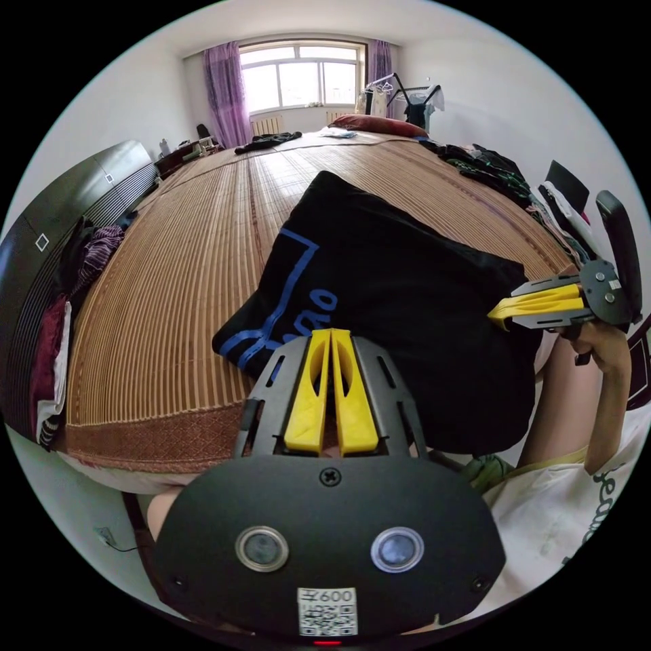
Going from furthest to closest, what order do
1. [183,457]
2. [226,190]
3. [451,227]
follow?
[226,190]
[451,227]
[183,457]

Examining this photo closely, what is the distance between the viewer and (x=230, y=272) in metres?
0.30

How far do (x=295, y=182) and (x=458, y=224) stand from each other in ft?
1.60

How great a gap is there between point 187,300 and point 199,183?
2.687 ft

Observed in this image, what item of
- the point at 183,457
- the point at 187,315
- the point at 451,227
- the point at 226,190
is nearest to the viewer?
the point at 183,457

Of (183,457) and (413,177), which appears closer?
(183,457)

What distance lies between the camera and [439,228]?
14.17 inches

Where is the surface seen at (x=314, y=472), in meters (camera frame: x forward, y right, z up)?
(0.047, -0.004, -0.041)

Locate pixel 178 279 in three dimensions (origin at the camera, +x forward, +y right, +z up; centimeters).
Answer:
(29.5, -29.6, 10.3)

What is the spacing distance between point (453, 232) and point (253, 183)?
2.080 ft

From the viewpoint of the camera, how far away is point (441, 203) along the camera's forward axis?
17.06 inches

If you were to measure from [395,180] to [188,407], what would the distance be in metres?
0.79

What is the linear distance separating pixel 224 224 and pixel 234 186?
304mm

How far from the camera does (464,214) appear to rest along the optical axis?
41.0cm

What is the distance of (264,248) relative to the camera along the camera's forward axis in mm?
324

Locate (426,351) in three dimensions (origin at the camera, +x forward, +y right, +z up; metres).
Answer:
(0.194, 0.106, -0.021)

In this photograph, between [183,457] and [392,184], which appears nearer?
[183,457]

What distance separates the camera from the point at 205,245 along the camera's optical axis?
0.34 meters

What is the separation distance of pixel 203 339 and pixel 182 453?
0.502 feet

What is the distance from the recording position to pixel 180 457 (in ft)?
0.50

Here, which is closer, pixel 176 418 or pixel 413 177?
pixel 176 418

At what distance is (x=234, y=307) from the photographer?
259mm

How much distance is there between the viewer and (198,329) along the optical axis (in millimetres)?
241
